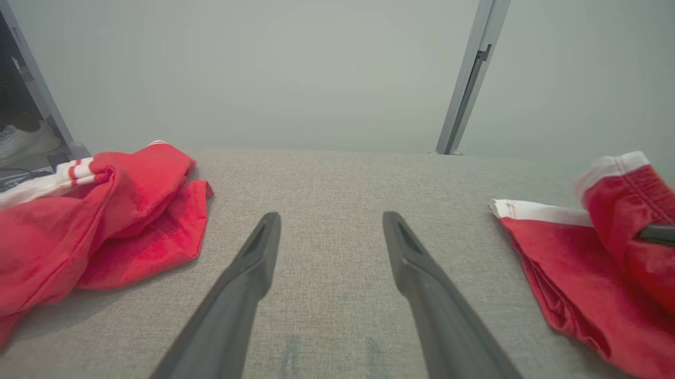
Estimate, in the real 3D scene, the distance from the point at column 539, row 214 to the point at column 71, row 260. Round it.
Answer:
From the point at column 539, row 214 to the point at column 71, row 260 it is 14 inches.
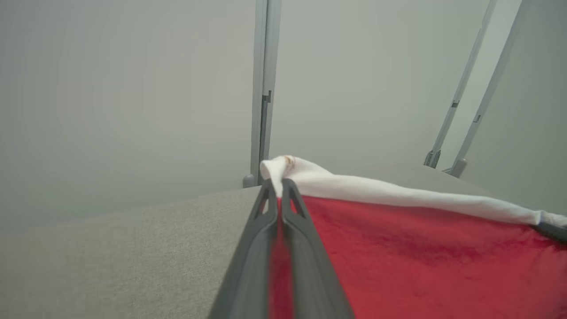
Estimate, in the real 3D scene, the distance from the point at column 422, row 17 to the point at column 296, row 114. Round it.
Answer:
From the point at column 422, row 17 to the point at column 296, row 114 it is 24 inches.
